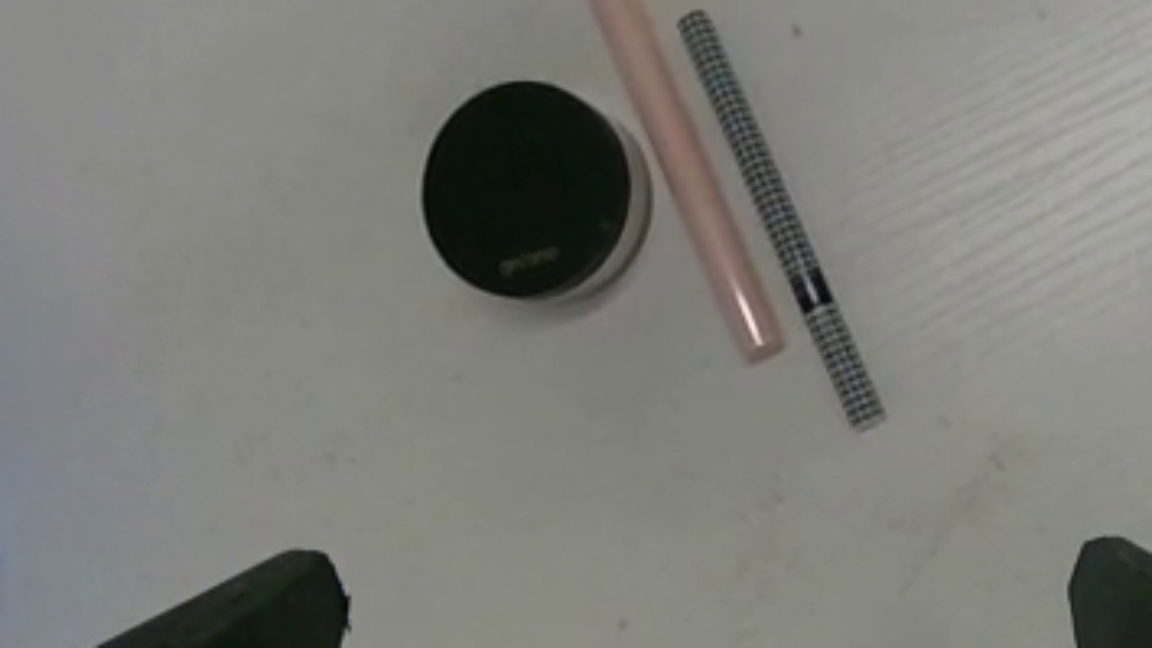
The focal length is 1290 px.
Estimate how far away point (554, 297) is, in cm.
37.7
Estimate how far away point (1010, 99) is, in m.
0.352
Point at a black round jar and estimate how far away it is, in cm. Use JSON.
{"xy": [535, 193], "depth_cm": 36.1}
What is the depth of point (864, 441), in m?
0.363
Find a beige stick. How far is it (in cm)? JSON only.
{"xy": [678, 151], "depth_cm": 37.3}
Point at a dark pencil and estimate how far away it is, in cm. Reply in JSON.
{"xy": [782, 216], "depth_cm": 36.7}
